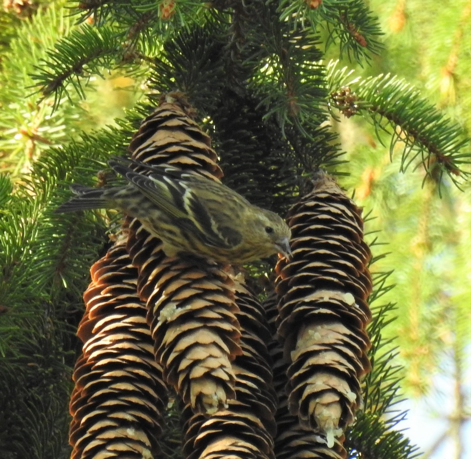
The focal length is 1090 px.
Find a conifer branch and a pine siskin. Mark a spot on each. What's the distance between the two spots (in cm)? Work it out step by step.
Conifer branch: pixel (77, 61), depth ≈ 57.0 cm
Pine siskin: pixel (190, 214), depth ≈ 61.9 cm
Offset across the image ≈ 9.8 cm
Depth offset = 61.9 − 57.0 = 4.9 cm
Total distance = √(offset across the image² + depth offset²) = √(9.8² + 4.9²) = 11.0 cm
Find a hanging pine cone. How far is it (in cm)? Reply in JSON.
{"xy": [188, 279], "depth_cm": 50.8}
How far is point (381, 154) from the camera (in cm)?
81.1
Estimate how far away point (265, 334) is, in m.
0.530
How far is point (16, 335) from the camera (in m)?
0.540
